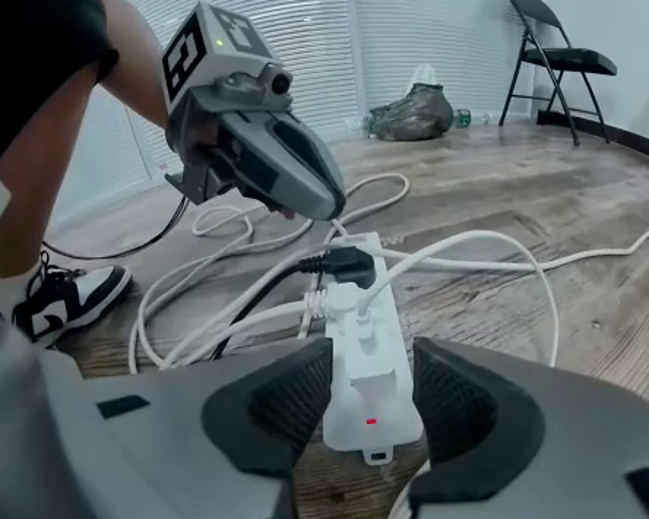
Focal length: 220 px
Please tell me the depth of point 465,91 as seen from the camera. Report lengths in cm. Approximately 78.0 cm.
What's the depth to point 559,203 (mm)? Approximately 235 mm.
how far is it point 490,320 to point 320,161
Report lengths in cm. Approximately 20.1 cm.
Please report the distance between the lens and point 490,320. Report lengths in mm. Approximately 157 mm.
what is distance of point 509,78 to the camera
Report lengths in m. Approximately 0.692 m.
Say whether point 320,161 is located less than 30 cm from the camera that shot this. Yes.
